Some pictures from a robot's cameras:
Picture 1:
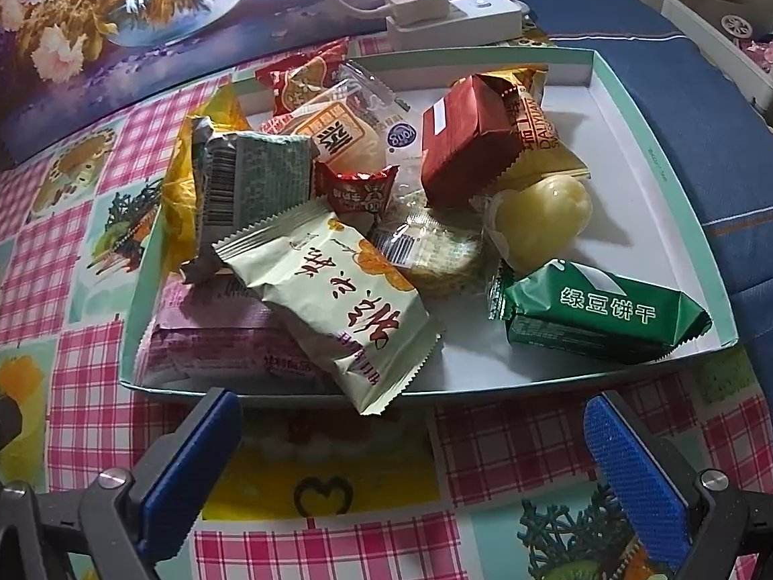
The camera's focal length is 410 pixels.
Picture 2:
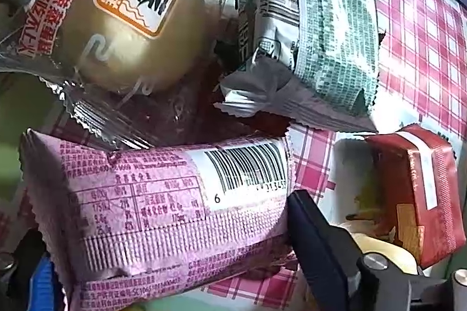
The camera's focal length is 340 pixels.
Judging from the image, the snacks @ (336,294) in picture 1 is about 9.0 cm long.
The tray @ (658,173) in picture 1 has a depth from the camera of 20.7 cm.
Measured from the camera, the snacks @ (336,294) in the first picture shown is 15.8 cm away.
